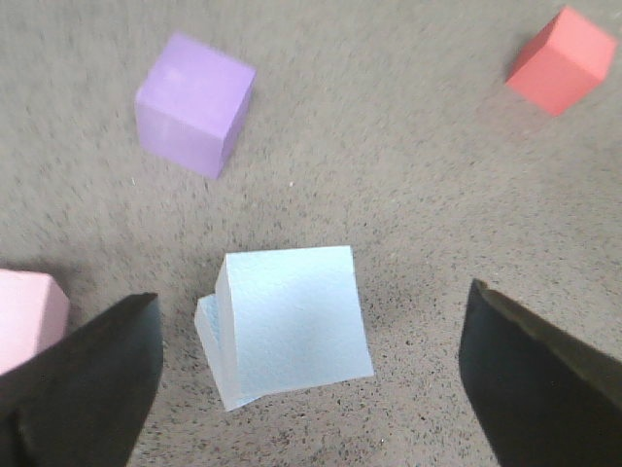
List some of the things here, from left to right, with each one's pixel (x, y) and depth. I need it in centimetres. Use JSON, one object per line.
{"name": "pink cube", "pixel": [34, 310], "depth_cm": 23.7}
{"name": "purple cube", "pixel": [191, 106], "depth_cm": 30.4}
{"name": "light blue cube", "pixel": [277, 321], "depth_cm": 20.4}
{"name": "red cube", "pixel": [571, 55], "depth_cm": 42.9}

